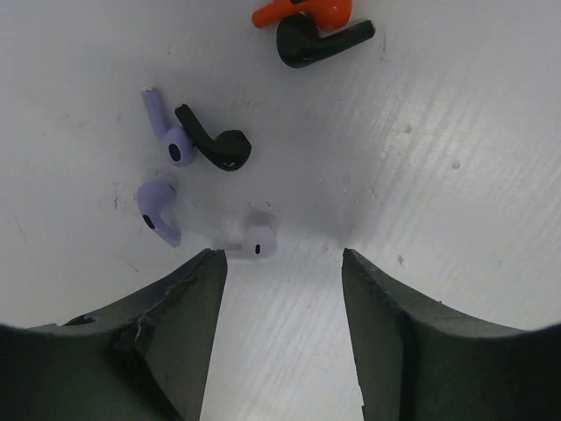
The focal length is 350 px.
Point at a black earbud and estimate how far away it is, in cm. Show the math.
Location: (229, 151)
Endpoints: (183, 127), (247, 158)
Size in pixels = sqrt((247 - 183)**2 + (158 - 127)**2) = 71 px
Real size ~ 2.7 cm
Distance from the camera = focal length * real size / size in pixels = 350 * 2.7 / 71 = 13.3 cm
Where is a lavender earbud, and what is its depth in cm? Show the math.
Location: (156, 196)
Endpoints: (154, 180), (161, 237)
Size in pixels = sqrt((161 - 154)**2 + (237 - 180)**2) = 57 px
Real size ~ 2.5 cm
Distance from the camera = focal length * real size / size in pixels = 350 * 2.5 / 57 = 15.4 cm
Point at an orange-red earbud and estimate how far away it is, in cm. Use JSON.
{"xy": [330, 15], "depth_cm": 11.0}
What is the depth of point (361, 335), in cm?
11.0
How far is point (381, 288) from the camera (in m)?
0.096
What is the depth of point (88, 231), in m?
0.165
